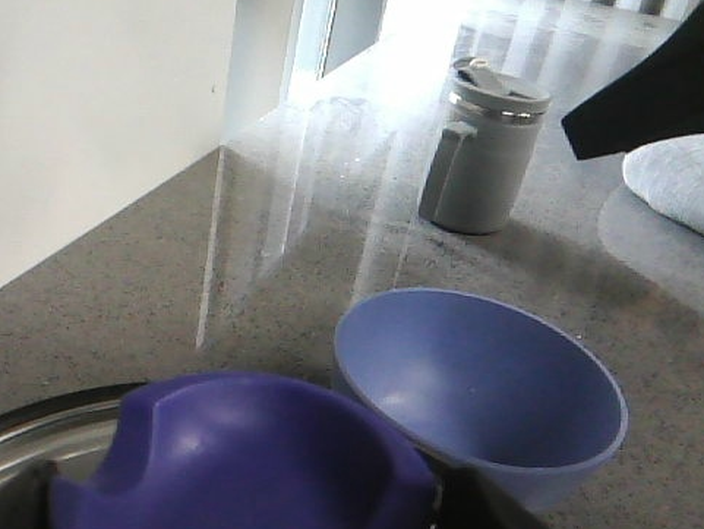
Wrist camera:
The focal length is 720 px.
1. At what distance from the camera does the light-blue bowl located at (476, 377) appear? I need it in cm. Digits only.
44.3
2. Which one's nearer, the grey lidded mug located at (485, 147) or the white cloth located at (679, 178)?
grey lidded mug
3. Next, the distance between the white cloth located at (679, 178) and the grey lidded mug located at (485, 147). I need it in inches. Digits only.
9.8
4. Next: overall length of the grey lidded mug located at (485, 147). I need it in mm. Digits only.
143
